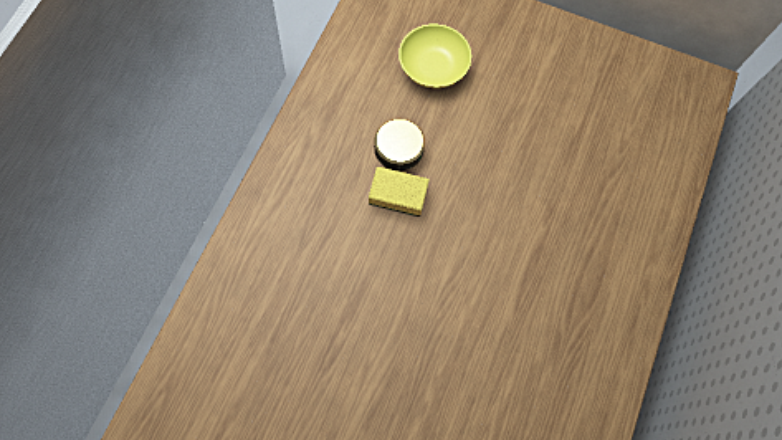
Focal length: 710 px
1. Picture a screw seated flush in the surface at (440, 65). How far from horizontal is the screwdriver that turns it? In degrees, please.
90
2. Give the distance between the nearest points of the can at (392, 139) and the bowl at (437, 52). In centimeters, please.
7
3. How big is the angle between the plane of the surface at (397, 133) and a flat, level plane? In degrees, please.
0
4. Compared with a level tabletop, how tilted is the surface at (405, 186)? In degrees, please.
0
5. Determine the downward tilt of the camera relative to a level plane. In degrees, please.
70
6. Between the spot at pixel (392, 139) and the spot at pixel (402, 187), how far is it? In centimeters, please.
9
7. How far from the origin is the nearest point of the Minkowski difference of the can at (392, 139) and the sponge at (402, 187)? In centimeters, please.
1
